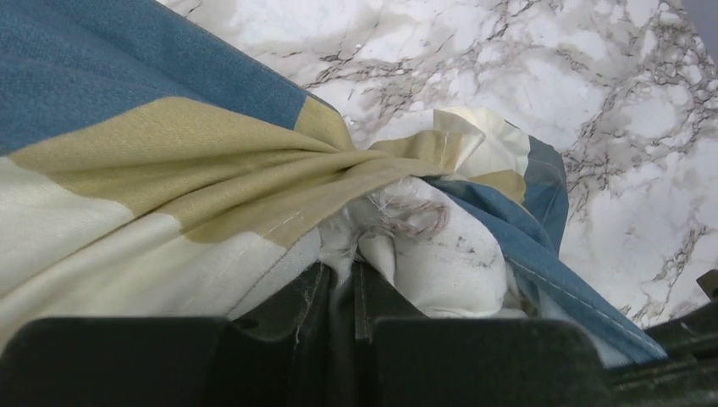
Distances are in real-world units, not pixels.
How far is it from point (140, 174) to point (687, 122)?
470 millimetres

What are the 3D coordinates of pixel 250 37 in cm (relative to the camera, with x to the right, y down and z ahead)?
(-7.1, -10.6, 22.8)

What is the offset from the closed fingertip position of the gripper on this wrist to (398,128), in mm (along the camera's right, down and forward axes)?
(32, -74, 106)

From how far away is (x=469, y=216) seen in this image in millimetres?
113

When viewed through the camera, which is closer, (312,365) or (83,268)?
(312,365)

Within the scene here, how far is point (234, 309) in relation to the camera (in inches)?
3.63

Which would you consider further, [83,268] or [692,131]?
[692,131]

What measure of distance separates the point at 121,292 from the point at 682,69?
502 mm

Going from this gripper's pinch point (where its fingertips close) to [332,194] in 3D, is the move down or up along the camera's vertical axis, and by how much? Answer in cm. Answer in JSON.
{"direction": "up", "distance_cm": 2.3}

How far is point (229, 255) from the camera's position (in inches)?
3.79

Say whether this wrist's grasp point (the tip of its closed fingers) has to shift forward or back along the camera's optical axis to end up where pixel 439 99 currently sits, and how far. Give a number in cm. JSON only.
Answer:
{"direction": "forward", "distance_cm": 12.0}

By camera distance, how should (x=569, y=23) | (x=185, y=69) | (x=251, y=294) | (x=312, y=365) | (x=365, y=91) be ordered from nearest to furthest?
(x=312, y=365), (x=251, y=294), (x=185, y=69), (x=365, y=91), (x=569, y=23)

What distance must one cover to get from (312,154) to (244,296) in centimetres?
5.4

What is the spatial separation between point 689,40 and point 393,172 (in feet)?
1.487

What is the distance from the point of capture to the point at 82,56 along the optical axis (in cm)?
11.3

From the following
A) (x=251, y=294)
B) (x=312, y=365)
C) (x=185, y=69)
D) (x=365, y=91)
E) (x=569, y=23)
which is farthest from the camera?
(x=569, y=23)

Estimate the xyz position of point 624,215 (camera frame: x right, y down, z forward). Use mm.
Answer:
(228, 7, 316)

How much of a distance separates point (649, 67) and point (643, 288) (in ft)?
0.700

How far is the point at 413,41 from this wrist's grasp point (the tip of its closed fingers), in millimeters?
189

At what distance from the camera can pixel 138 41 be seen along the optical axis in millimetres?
128

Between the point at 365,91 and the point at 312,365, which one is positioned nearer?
the point at 312,365

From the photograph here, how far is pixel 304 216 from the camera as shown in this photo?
0.099 m

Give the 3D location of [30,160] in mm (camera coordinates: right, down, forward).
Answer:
(-88, -12, 96)

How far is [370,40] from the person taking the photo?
10.09 inches

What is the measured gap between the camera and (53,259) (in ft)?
0.329

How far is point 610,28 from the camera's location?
34.2cm

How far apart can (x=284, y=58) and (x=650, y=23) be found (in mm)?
372
